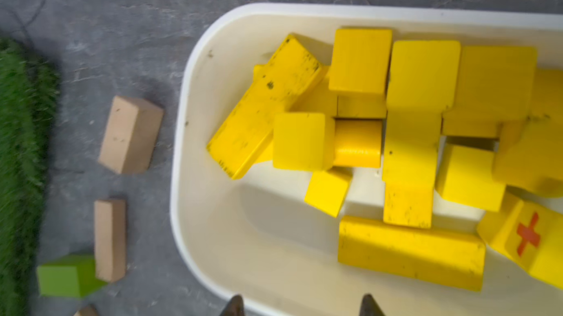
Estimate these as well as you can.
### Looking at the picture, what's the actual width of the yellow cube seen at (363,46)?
2.9 centimetres

